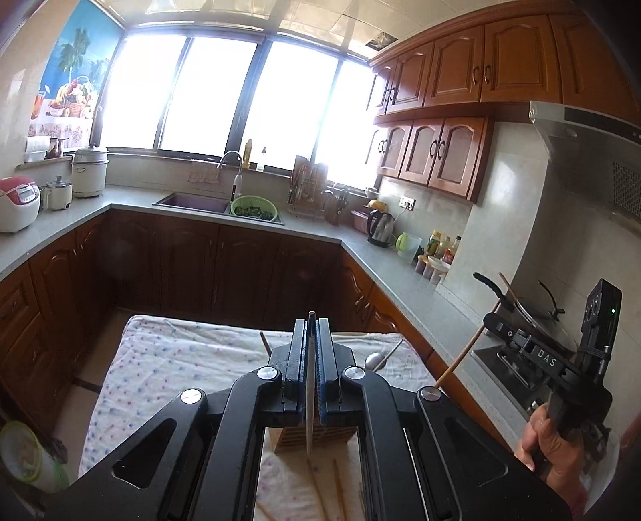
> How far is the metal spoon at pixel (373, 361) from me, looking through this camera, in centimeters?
37.4 centimeters.
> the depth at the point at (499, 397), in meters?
0.444 meters.
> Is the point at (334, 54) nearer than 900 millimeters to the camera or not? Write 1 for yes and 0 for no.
0
